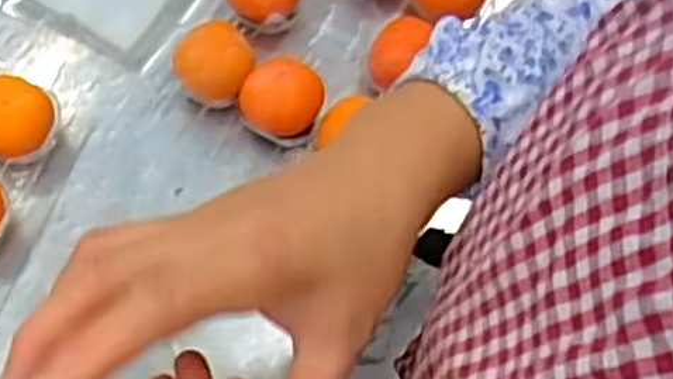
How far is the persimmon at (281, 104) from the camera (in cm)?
57.7
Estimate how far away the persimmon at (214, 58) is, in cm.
59.3
